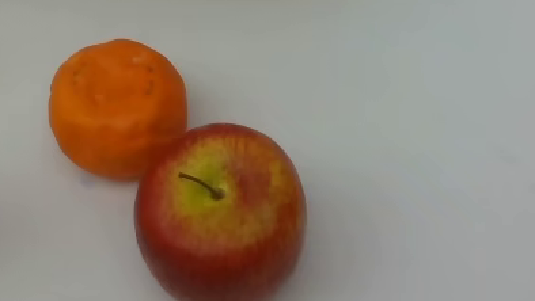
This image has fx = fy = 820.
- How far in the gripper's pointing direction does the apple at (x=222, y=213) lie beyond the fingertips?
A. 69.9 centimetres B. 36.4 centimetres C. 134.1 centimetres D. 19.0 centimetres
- D
